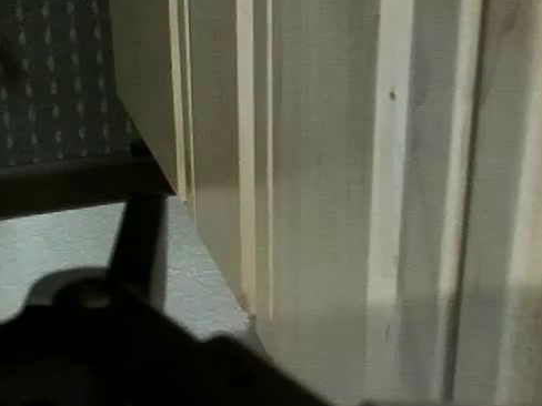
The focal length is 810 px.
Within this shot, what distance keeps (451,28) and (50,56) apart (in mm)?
716

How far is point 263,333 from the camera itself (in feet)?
1.411

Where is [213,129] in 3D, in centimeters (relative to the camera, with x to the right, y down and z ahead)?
(-3.3, -4.3, 46.5)

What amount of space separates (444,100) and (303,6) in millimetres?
102

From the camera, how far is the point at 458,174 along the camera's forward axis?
8.57 inches

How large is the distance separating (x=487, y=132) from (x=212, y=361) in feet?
0.418

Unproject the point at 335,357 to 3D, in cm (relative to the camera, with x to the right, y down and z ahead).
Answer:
(2.6, 6.1, 33.3)

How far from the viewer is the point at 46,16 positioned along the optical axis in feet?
2.743

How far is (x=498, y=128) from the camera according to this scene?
196 mm

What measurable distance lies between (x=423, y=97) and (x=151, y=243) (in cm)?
11.9

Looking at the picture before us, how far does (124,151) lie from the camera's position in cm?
92.8

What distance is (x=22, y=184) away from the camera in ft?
2.919

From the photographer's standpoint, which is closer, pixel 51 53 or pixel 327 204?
pixel 327 204

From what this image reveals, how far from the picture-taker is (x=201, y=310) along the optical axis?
0.698 m

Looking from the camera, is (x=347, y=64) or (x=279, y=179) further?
(x=279, y=179)

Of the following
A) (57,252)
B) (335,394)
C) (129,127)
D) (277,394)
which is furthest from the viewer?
(129,127)

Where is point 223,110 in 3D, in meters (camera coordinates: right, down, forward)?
(-0.026, -0.050, 0.437)

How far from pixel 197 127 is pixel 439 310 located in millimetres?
286

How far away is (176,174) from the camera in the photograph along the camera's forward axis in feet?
1.943

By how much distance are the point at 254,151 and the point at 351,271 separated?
113mm

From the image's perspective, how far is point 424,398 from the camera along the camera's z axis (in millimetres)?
261

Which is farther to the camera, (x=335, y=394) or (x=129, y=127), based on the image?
(x=129, y=127)

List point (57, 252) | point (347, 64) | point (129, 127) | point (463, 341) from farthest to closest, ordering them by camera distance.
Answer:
point (129, 127)
point (57, 252)
point (347, 64)
point (463, 341)
